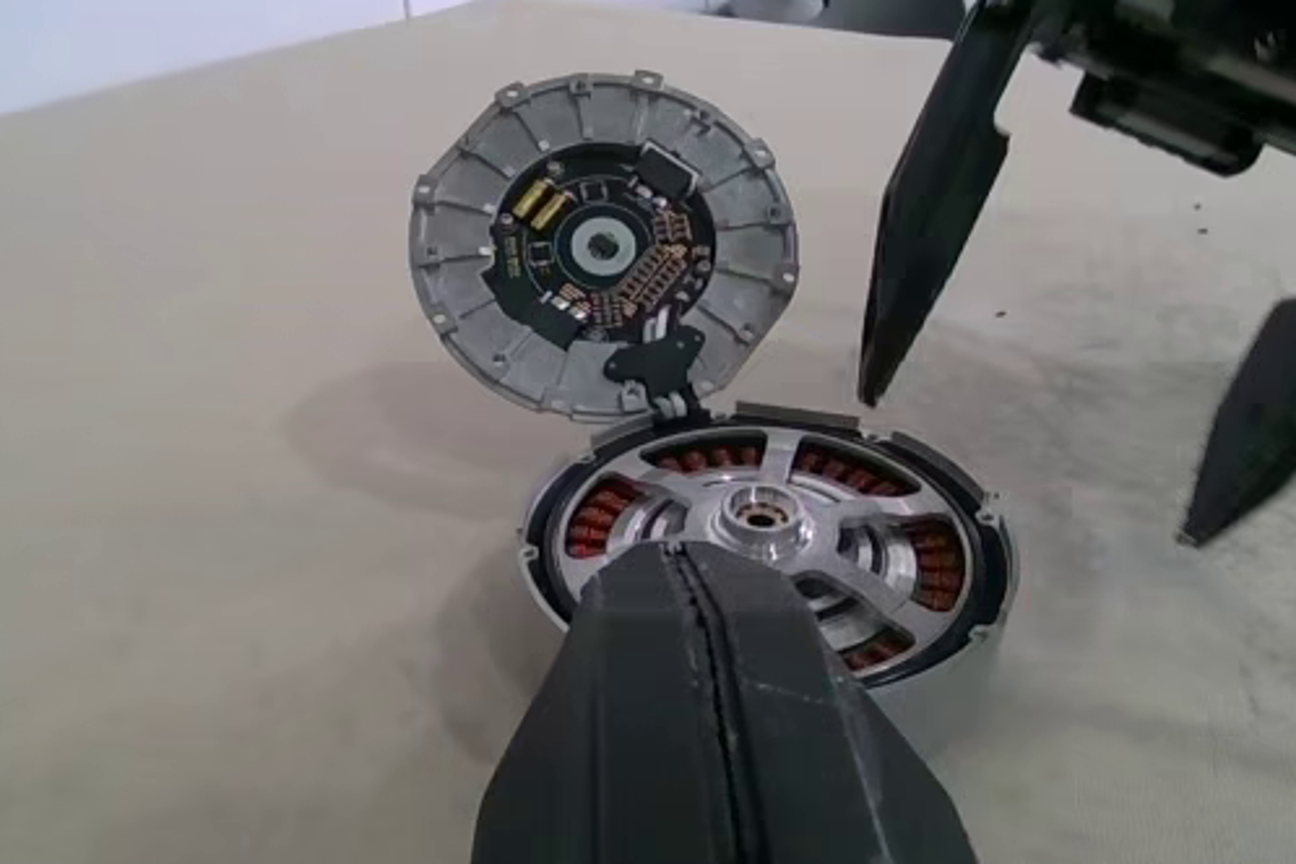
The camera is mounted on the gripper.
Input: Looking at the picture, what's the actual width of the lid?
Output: Around 7.7 cm across.
